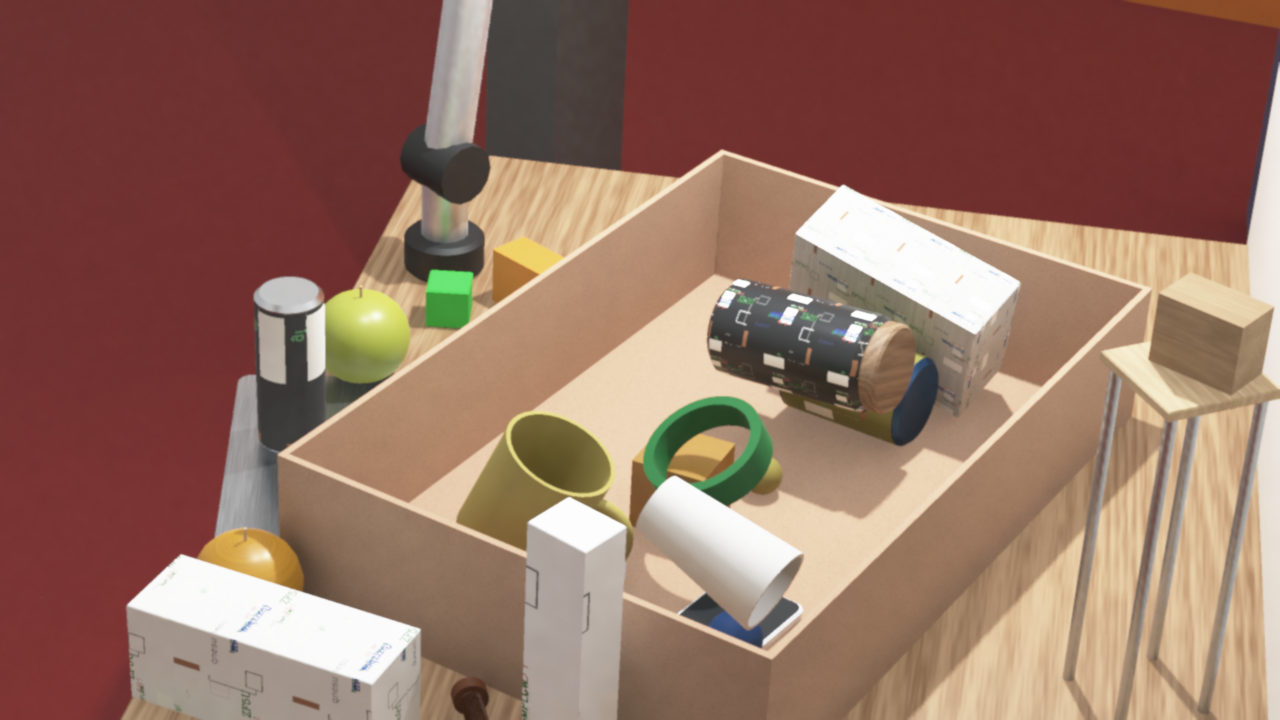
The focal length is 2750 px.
Let me know whether the block @ column 1210, row 333 exceeds 0.6 ft in width. True or false? false
